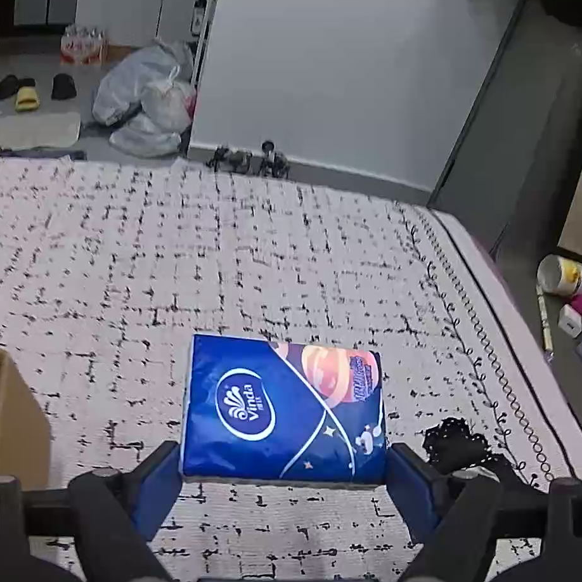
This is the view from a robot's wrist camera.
Which is closer to where the photo was taken from, the patterned white cloth at (90, 269) or the blue tissue pack at (266, 409)? Answer: the blue tissue pack
Jaw opening for the blue tissue pack at (266, 409)? Answer: 64 mm
From the camera, how far is the cardboard box at (2, 397)? Answer: 192 mm
